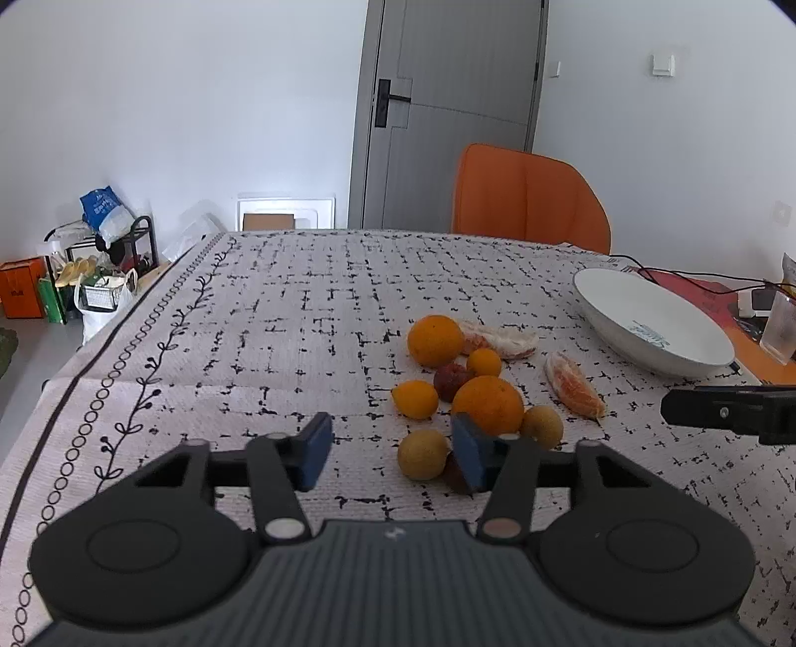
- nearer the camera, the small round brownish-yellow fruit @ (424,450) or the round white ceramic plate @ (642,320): The small round brownish-yellow fruit
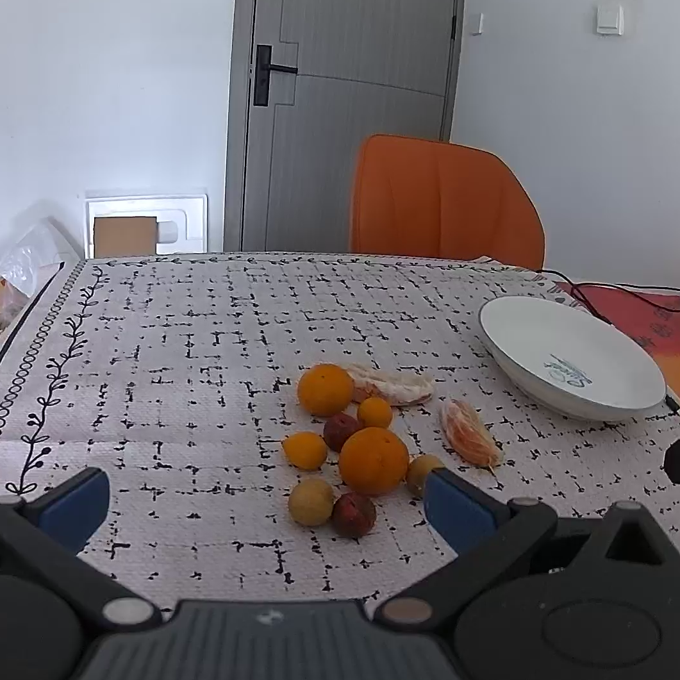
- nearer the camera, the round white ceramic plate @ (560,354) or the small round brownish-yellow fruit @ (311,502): The small round brownish-yellow fruit
